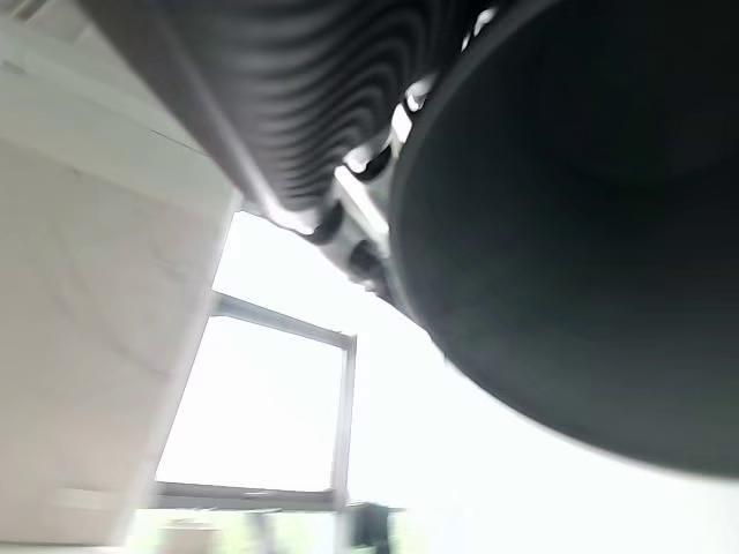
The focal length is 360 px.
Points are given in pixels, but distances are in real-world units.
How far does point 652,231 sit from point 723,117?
3.3 centimetres

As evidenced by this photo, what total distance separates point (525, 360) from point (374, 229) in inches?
1.90

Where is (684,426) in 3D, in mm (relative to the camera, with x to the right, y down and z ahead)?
(59, 25, 69)

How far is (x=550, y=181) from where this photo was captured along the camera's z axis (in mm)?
91

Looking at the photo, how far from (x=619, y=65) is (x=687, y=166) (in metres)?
0.033

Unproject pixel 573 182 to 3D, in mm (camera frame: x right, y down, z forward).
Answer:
(51, -30, 95)

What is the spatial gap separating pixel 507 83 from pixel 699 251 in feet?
0.205

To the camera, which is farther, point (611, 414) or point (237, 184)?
point (611, 414)

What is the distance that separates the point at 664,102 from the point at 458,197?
0.059 metres

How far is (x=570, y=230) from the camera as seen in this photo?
0.092m

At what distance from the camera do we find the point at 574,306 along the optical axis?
0.086 metres

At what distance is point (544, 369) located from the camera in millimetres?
81

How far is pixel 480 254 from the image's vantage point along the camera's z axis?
79mm

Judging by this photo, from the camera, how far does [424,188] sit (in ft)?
0.206

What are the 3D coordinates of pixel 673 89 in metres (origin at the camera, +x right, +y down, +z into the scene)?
(0.068, -0.048, 0.083)

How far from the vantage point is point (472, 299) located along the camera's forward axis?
7.8cm

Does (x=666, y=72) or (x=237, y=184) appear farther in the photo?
(x=666, y=72)

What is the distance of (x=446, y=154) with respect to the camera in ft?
0.212

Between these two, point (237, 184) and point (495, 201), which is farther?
point (495, 201)

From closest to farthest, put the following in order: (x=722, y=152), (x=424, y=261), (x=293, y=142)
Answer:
1. (x=293, y=142)
2. (x=424, y=261)
3. (x=722, y=152)

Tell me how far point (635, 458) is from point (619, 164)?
0.072 metres

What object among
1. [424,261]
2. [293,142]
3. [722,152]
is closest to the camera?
[293,142]

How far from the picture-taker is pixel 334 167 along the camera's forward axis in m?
0.054
